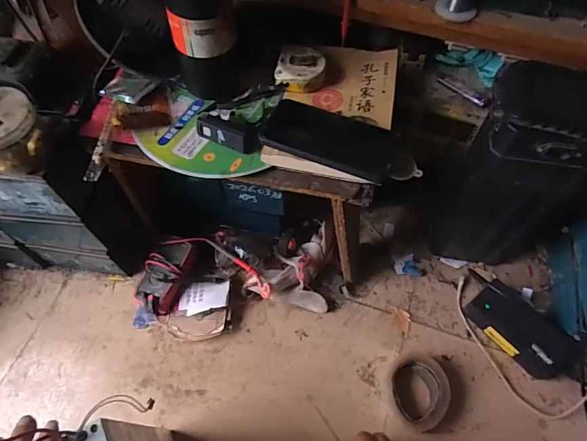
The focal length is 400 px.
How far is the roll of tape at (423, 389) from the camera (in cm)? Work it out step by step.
Opposite edges: (420, 355), (420, 432)
Actual size ≈ 11.8 cm
Apparent size = 432 - 355 = 77 px
Depth = focal length * actual size / apparent size = 400 * 11.8 / 77 = 61.3 cm
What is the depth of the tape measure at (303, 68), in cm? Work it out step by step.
Opposite edges: (274, 69), (325, 68)
Actual size ≈ 6.9 cm
Apparent size = sqrt((325 - 274)^2 + (69 - 68)^2) = 51 px
Depth = focal length * actual size / apparent size = 400 * 6.9 / 51 = 54.1 cm
